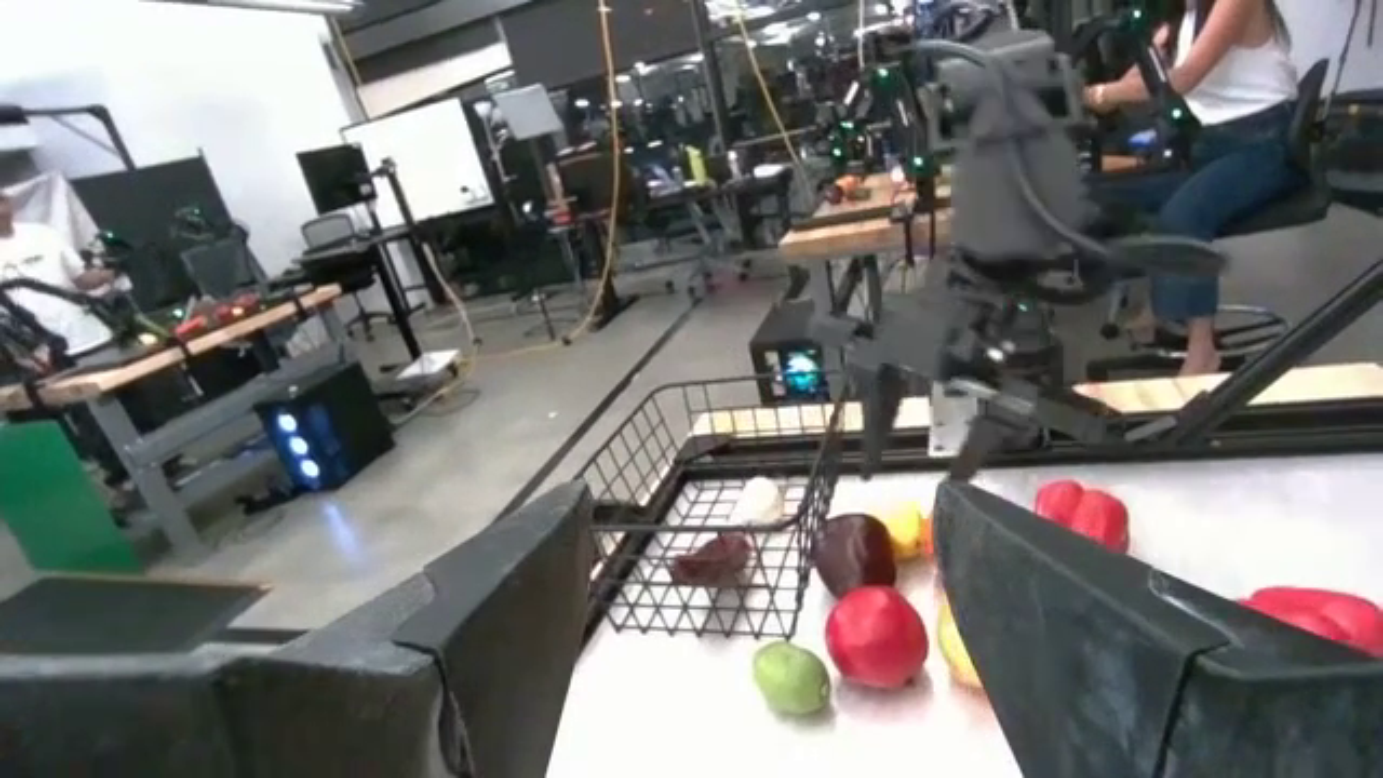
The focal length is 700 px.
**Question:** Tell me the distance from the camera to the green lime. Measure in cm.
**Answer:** About 47.3 cm.

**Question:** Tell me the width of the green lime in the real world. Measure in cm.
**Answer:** I'd say 5.0 cm.

